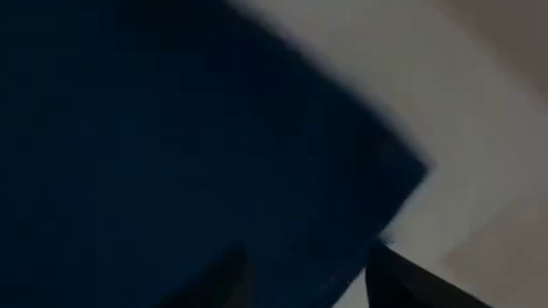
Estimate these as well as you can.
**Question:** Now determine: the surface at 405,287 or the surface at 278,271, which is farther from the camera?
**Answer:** the surface at 278,271

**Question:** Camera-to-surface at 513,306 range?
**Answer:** 15.9 cm

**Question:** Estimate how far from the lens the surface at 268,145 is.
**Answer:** 16.5 cm

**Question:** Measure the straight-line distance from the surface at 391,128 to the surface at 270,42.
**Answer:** 5.4 cm

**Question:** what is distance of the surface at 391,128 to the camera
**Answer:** 15.8 cm

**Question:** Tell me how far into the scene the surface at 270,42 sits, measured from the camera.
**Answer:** 16.0 cm

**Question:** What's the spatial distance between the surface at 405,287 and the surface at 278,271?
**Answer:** 9.6 cm

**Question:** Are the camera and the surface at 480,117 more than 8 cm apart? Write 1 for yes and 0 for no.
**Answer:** 1

